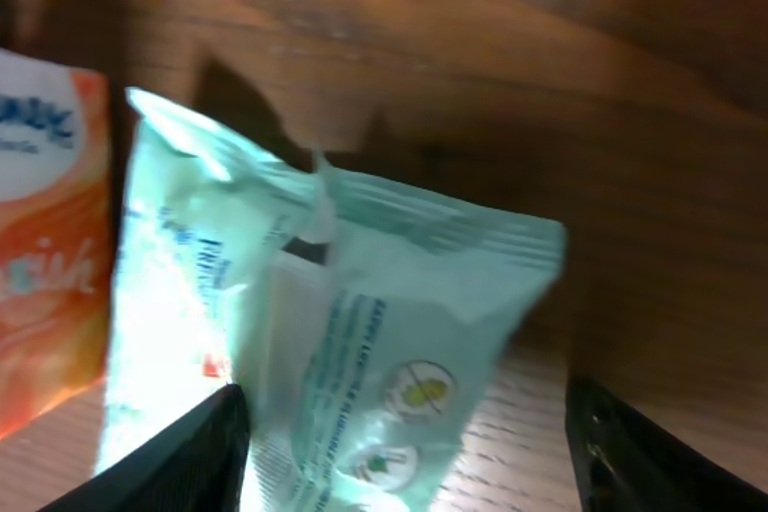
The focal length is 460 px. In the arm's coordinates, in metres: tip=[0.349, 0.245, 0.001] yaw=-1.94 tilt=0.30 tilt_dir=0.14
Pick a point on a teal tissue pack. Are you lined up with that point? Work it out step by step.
Teal tissue pack: at (376, 313)
Going straight down, the gripper lands at: (400, 423)
Error right in the picture ≈ -0.003 m
Error up in the picture ≈ 0.028 m
Picture right, in the arm's axes = (cos(yaw), sin(yaw)) = (cos(-1.94), sin(-1.94)) = (-0.361, -0.933)
Picture up, in the arm's axes = (-sin(yaw), cos(yaw)) = (0.933, -0.361)
Move = error right * picture right + error up * picture up = -0.003 * (-0.361, -0.933) + 0.028 * (0.933, -0.361) = (0.027, -0.007) m
New position = tip + move = (0.349, 0.245) + (0.027, -0.007) = (0.376, 0.238) m
Distance to move = sqrt(0.027^2 + (-0.007)^2) = 0.028 m
Lined up (within 0.02 m)? 0.028 >= 0.02, so no
